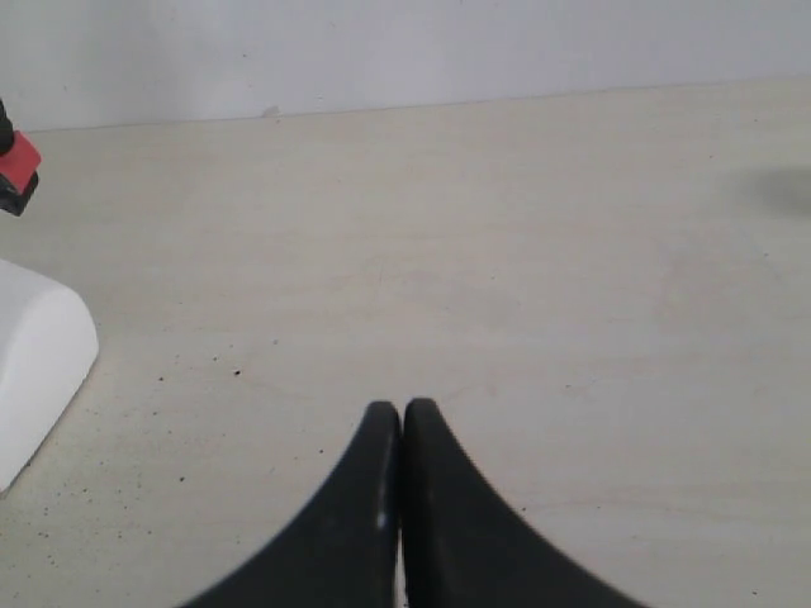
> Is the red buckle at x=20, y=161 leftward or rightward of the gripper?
Left
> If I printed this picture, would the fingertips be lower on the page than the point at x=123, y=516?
No
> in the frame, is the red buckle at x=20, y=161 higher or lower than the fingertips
Higher
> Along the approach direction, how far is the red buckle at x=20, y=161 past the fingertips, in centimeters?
20.9 centimeters
